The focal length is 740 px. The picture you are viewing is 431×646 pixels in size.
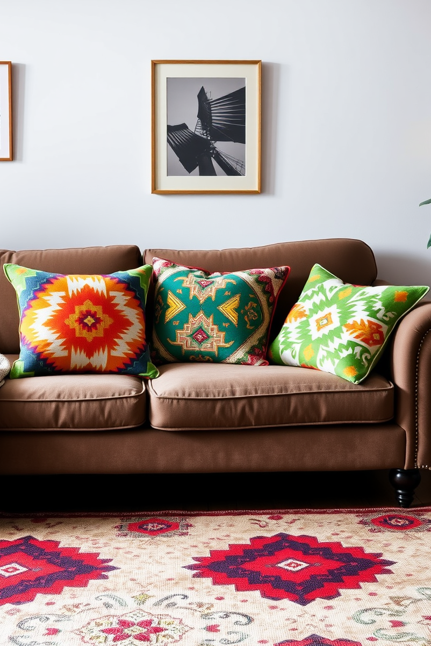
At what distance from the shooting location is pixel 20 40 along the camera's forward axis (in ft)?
10.8

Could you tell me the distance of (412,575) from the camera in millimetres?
2046

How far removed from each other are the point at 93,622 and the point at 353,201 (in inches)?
89.2

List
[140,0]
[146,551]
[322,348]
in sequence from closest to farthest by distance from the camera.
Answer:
1. [146,551]
2. [322,348]
3. [140,0]

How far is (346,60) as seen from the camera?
3359mm

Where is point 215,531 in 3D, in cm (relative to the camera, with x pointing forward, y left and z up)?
(237, 0, -67)

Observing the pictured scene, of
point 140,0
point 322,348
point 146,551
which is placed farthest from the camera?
point 140,0

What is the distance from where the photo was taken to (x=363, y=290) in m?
2.69

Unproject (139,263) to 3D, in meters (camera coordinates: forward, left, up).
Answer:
(3.12, 0.32, 0.25)

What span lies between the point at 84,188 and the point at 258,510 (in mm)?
1674

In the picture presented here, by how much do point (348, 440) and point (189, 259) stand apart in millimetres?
1062

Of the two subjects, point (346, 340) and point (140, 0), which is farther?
point (140, 0)

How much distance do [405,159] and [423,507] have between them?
1632mm

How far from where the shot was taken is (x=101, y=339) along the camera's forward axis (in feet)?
8.72

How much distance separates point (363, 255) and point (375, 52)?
0.95m

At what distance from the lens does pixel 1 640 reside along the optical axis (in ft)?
5.63

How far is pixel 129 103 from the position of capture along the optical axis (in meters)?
3.35

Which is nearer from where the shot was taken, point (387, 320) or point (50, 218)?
point (387, 320)

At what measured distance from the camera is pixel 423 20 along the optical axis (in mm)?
3349

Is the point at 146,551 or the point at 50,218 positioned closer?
the point at 146,551

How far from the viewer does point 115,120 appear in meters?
3.35

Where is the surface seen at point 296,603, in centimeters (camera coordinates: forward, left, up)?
(189, -21, -72)

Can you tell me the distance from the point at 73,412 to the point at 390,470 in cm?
112
